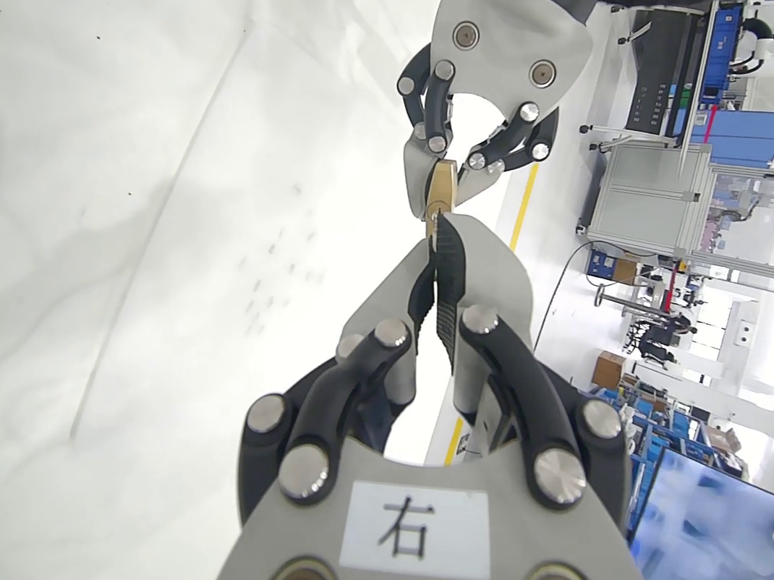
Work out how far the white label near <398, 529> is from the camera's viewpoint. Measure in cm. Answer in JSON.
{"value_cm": 5.2}
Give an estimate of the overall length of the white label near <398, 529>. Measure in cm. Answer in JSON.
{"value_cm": 2.3}
